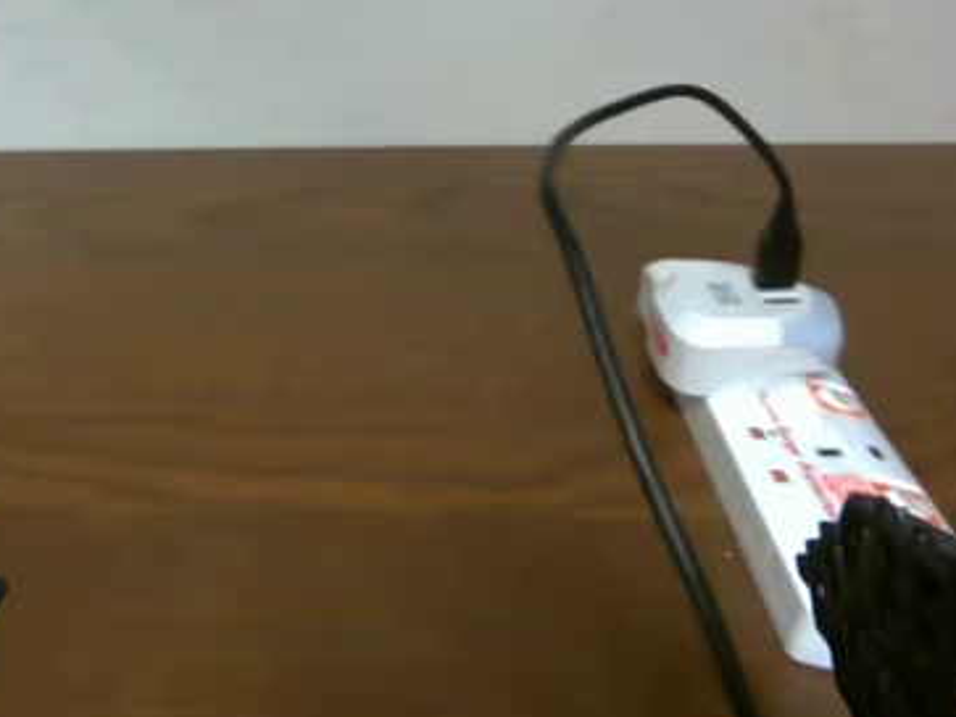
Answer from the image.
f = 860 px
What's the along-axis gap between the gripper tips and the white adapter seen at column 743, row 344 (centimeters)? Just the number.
21.5
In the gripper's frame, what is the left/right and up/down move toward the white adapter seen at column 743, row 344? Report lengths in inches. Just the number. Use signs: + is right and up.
(5.5, -3.4)
